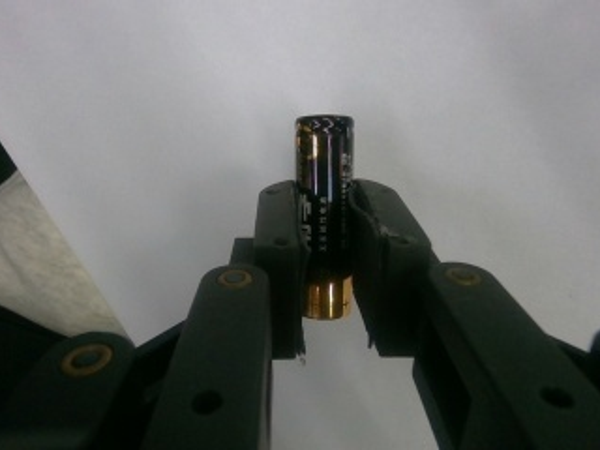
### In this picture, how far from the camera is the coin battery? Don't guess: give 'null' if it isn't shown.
null

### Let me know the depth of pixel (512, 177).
12.1 cm

